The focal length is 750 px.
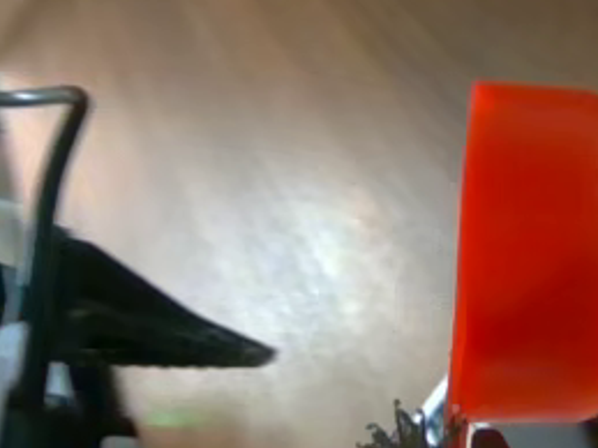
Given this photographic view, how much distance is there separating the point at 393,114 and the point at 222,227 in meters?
0.159

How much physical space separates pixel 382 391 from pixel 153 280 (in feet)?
0.808

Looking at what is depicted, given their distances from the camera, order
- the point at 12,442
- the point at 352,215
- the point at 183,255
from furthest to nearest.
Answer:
the point at 183,255
the point at 352,215
the point at 12,442

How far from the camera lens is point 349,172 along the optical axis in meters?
0.431

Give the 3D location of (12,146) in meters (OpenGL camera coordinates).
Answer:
(-0.291, 0.083, -0.861)

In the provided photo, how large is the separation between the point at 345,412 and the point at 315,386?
0.090 ft

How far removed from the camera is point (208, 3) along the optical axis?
0.603 m

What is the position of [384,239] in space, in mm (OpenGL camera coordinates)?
(46, -8, -399)

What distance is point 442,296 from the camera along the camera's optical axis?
359 millimetres

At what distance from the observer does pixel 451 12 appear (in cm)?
39.6

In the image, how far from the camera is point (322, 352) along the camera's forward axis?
0.417 m

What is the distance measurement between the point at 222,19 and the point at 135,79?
0.406 ft

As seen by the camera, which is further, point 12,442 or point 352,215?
point 352,215

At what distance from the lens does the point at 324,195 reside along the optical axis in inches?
17.51

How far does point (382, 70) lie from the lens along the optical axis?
42.8 centimetres

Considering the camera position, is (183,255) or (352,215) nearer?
(352,215)

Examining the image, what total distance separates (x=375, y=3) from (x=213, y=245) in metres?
0.192

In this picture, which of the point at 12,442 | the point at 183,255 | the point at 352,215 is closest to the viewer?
the point at 12,442

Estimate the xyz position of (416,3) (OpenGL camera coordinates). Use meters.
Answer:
(0.067, 0.126, -0.419)

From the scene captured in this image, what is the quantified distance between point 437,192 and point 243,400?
17.8 cm

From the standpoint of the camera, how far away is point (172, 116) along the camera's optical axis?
1.990 ft

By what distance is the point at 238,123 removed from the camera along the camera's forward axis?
53.2 cm
